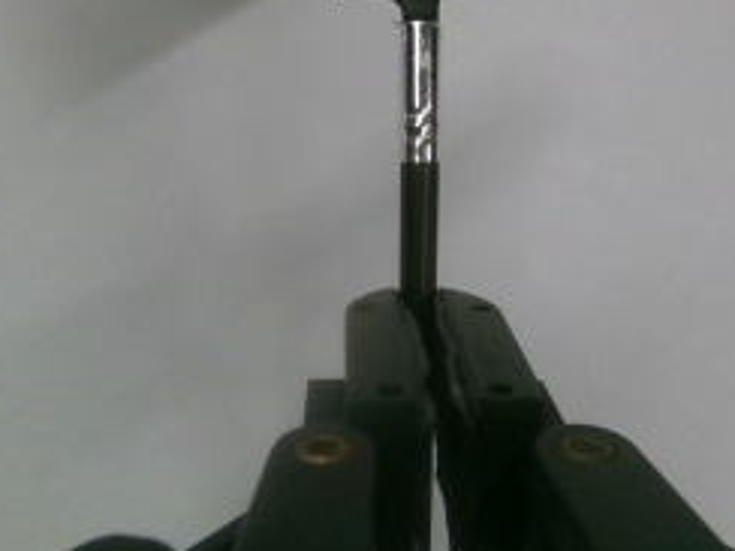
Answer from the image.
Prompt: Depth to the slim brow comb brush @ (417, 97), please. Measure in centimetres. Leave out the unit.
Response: 8.5

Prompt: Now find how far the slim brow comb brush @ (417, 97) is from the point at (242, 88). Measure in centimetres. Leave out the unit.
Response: 9.8

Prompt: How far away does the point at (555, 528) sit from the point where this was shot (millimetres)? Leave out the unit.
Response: 66

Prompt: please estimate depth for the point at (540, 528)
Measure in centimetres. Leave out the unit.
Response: 7.3

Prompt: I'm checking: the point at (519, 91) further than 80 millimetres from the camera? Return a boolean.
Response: True

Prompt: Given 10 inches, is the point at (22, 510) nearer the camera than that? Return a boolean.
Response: True

